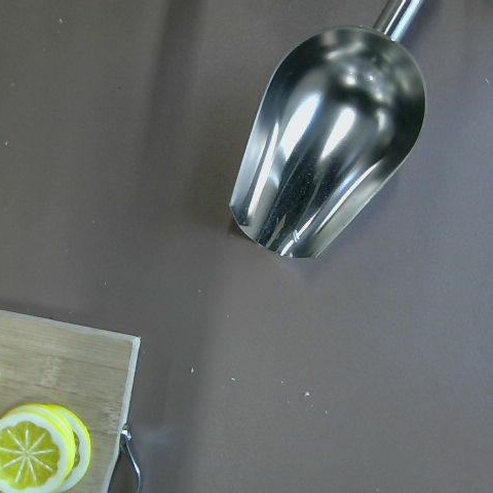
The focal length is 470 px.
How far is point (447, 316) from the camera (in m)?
0.321
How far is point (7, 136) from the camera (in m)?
0.341
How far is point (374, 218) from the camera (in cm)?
32.5
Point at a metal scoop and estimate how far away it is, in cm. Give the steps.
Location: (340, 117)
Opposite edges: (266, 90), (408, 152)
Apparent size = sqrt((408 - 266)^2 + (152 - 90)^2) = 155 px
Physical size: about 9.5 cm
Distance = focal length * physical size / apparent size = 470 * 9.5 / 155 = 28.8 cm
